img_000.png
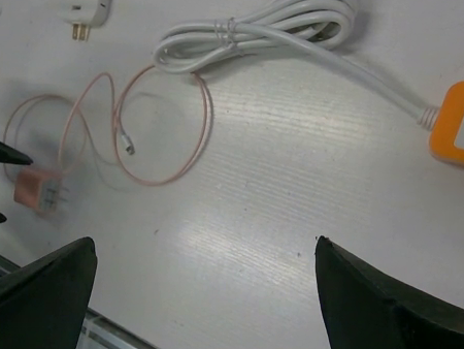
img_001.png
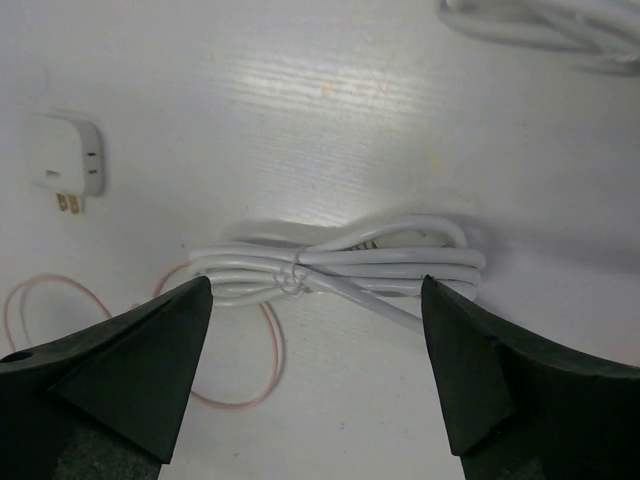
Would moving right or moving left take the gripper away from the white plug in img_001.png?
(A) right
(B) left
(A)

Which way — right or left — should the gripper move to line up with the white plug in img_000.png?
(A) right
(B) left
(B)

